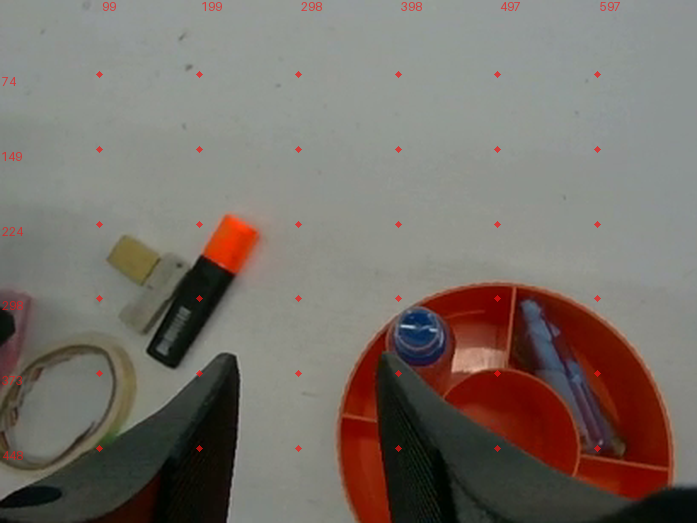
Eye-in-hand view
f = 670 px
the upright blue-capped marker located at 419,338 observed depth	0.275 m
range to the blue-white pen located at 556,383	0.314 m
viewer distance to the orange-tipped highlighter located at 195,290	0.427 m
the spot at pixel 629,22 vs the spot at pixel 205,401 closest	the spot at pixel 205,401
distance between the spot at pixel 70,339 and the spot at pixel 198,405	0.362 m
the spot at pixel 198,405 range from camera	0.106 m
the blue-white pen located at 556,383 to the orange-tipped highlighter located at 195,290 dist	0.229 m
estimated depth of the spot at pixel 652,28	0.451 m
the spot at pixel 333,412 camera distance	0.412 m
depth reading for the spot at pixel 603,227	0.422 m
